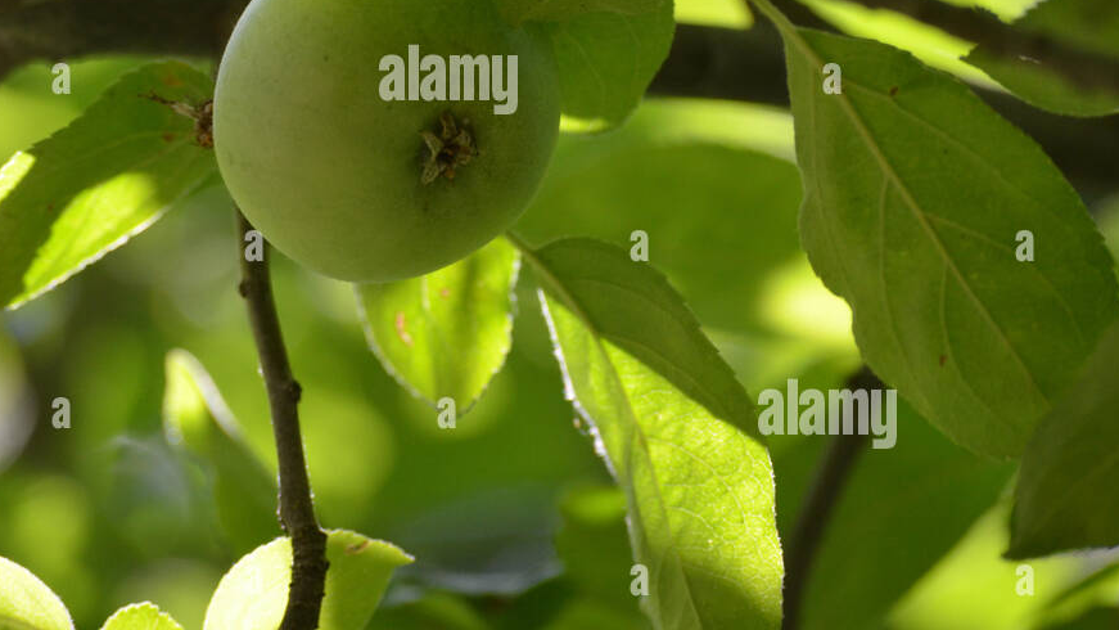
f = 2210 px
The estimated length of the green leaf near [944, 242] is three inches.
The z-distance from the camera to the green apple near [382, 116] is fourteen inches.
